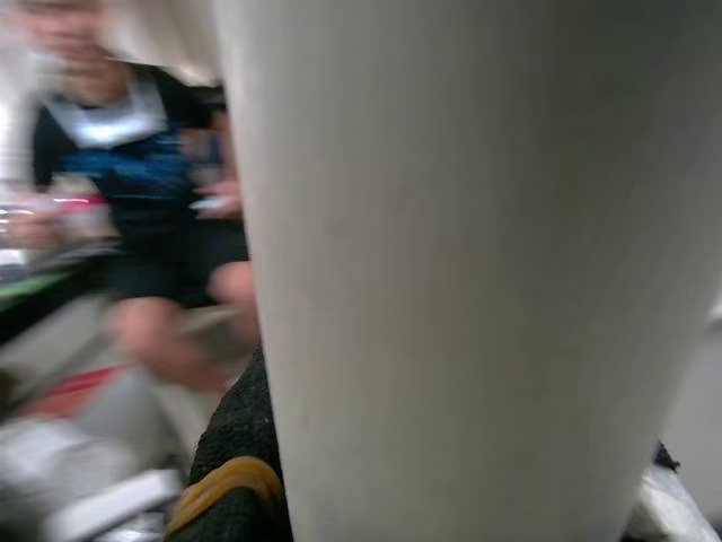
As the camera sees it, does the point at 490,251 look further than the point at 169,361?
No

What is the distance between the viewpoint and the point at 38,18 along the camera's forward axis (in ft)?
2.779

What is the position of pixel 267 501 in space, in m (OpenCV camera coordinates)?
(-0.012, 0.031, 0.059)

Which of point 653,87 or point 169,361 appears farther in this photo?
point 169,361

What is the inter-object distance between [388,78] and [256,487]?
5.1 centimetres

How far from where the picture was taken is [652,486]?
0.061 m

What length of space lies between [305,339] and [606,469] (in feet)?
0.125

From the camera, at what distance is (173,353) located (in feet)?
2.869

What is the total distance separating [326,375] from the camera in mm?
52

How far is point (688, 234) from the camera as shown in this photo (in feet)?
0.141

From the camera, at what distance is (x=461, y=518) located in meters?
0.055

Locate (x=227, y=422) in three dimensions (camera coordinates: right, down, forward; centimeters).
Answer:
(-1.9, 2.2, 6.4)

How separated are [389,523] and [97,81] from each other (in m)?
1.121

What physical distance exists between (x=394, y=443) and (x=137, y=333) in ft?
3.070

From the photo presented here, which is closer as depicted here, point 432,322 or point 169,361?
point 432,322

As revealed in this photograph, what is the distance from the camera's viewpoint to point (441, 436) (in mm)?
49

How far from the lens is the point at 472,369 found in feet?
0.149
